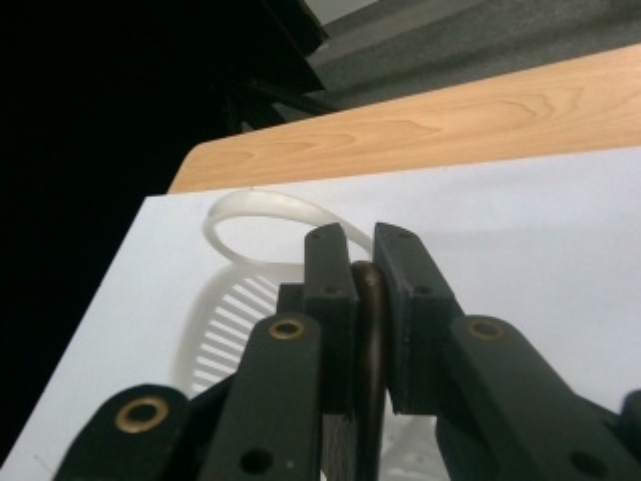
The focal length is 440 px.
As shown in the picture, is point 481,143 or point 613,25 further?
point 613,25

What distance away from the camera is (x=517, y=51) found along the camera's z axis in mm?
1206

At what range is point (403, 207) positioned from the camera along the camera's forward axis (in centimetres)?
30.5

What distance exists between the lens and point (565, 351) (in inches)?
8.07

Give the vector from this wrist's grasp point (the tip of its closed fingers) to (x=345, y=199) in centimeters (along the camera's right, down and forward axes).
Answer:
(1.2, -3.9, 23.2)

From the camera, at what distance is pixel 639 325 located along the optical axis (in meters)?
0.193

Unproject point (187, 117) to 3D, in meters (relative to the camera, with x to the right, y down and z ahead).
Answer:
(-0.415, -0.385, 1.353)

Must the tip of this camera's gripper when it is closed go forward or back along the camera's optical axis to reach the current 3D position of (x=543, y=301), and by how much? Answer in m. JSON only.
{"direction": "forward", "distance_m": 0.109}

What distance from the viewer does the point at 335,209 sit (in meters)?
0.346

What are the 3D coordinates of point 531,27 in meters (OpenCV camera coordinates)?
(0.595, -0.602, 1.221)

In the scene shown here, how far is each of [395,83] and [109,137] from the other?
2.929 ft

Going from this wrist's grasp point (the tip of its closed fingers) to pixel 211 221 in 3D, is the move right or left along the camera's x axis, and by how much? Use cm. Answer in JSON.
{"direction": "left", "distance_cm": 5.3}

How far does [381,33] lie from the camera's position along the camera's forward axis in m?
1.628

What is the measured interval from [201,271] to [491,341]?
0.370 m

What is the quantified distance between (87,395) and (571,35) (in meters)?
1.324

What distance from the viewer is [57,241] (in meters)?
1.052

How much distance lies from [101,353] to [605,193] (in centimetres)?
44.8

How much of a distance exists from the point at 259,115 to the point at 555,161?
137.8 centimetres

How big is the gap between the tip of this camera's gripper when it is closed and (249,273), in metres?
0.125

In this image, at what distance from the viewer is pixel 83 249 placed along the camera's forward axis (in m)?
1.099

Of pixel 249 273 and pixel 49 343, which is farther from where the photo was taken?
pixel 49 343

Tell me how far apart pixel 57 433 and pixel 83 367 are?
0.063 metres

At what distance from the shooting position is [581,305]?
21.0 cm

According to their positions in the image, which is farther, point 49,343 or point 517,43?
point 517,43

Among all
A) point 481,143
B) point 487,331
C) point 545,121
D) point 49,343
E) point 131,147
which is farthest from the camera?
point 131,147

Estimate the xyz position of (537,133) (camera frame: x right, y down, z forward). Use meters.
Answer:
(0.148, -0.073, 0.296)

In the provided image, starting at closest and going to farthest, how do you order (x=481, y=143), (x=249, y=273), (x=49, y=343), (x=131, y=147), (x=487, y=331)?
1. (x=487, y=331)
2. (x=249, y=273)
3. (x=481, y=143)
4. (x=49, y=343)
5. (x=131, y=147)
